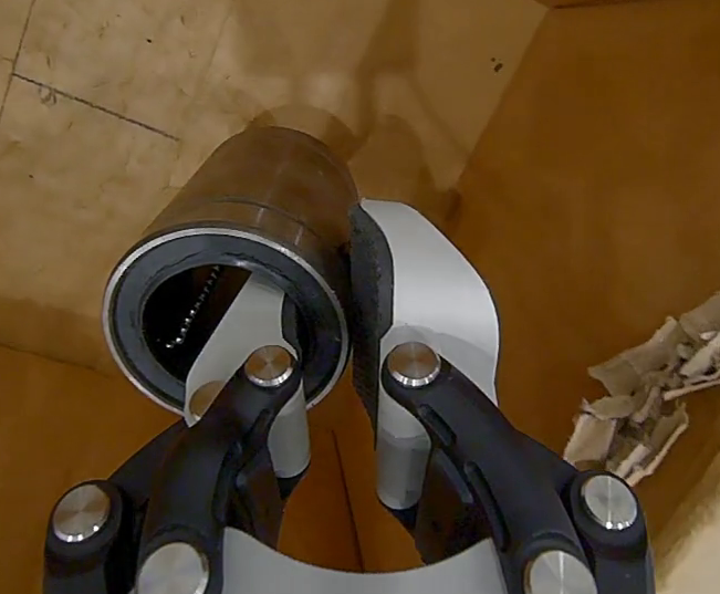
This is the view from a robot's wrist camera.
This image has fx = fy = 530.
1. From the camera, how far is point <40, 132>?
Somewhere near 19.7 cm.
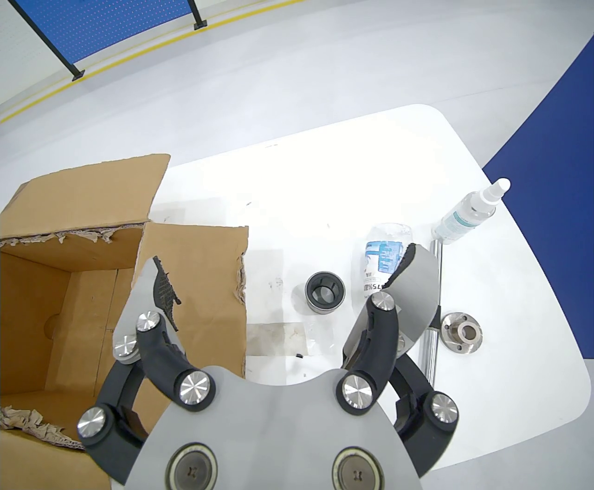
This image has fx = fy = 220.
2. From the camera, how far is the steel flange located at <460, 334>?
Somewhere near 29.1 cm.
